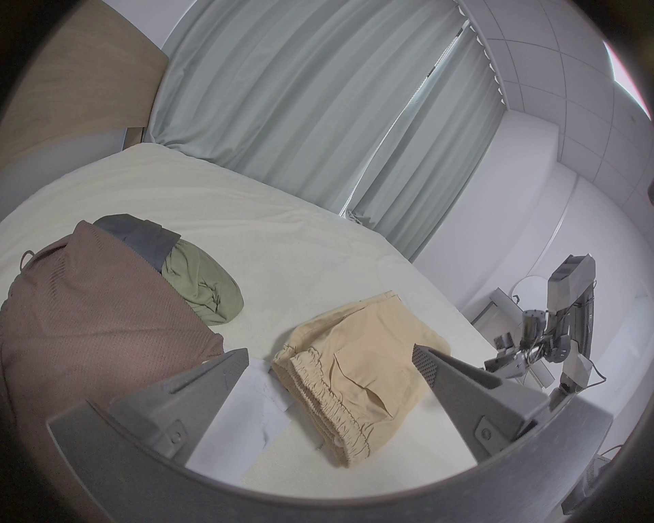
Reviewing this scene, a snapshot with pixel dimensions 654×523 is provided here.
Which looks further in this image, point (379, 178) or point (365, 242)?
point (379, 178)

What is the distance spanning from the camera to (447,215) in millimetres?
1954

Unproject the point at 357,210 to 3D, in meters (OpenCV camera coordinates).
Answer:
(0.265, -0.445, 1.491)

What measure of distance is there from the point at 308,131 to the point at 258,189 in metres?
0.513

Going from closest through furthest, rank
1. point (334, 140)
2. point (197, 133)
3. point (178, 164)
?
1. point (178, 164)
2. point (197, 133)
3. point (334, 140)

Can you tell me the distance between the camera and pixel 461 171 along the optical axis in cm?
159.6

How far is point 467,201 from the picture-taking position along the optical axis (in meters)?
1.794

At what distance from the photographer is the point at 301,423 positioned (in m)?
0.156

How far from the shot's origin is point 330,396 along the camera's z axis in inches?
6.52

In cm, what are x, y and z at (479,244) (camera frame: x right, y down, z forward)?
(189.9, -21.7, 176.4)

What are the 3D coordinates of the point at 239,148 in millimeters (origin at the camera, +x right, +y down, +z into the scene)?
(-509, -659, 852)

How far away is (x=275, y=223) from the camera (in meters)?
0.565

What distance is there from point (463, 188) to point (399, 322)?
2.321 meters

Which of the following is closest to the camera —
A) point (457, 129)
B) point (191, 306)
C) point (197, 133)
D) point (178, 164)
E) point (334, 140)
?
point (191, 306)

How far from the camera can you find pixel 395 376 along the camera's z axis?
10.12 inches

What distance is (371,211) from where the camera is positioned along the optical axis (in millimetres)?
1511

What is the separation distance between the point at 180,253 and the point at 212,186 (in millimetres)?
481

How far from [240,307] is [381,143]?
4.670 feet

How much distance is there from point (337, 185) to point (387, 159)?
46.1 cm

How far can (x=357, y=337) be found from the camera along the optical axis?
29.9cm

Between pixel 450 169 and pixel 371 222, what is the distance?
43.78 inches

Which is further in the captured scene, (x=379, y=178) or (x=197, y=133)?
(x=379, y=178)

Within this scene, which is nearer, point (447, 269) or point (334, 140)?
point (334, 140)
